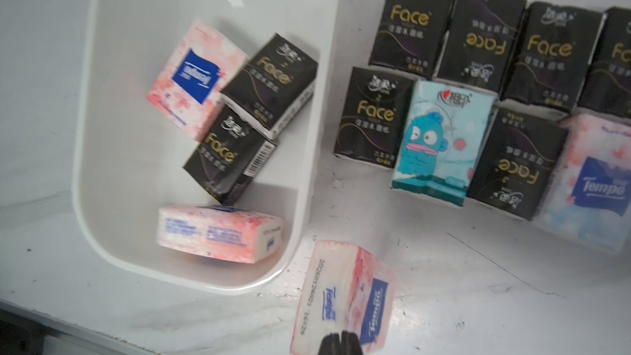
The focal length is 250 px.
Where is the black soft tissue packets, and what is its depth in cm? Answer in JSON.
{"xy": [410, 26], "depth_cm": 18.0}
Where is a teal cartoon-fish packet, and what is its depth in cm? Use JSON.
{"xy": [437, 144], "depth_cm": 17.2}
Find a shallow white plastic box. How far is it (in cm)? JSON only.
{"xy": [83, 135], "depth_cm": 17.5}
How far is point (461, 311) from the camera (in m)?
0.202
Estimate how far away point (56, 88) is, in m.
0.246
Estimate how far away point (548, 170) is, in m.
0.172
